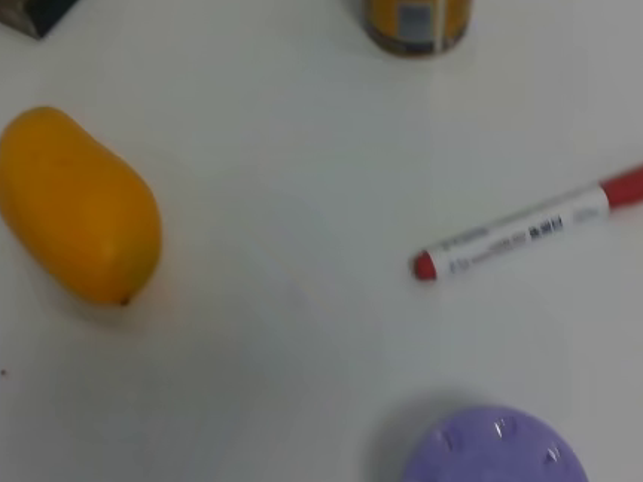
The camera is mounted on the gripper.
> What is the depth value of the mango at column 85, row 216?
Approximately 41.7 cm
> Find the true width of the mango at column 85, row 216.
Approximately 6.2 cm
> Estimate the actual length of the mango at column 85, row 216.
Approximately 10.6 cm
